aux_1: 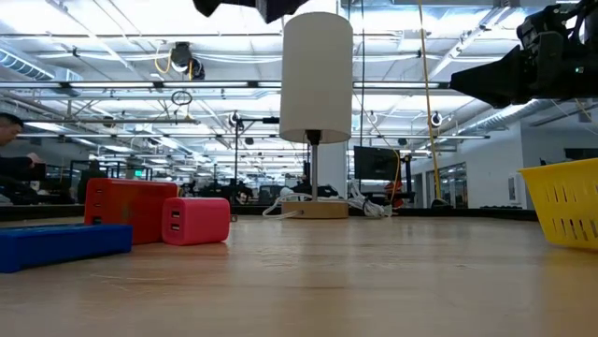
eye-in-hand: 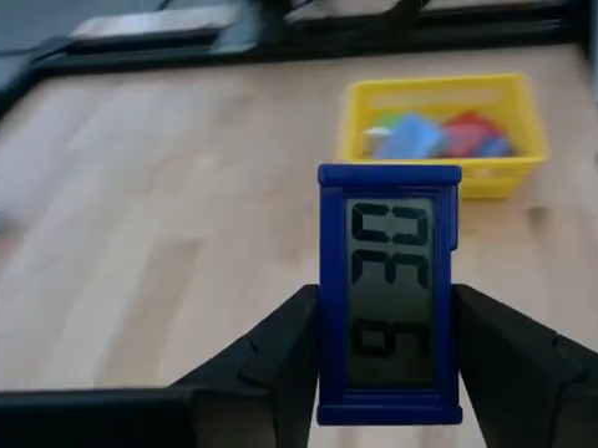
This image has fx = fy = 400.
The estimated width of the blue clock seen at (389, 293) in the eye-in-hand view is 3 centimeters.
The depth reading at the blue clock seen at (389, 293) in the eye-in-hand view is 10 centimeters.
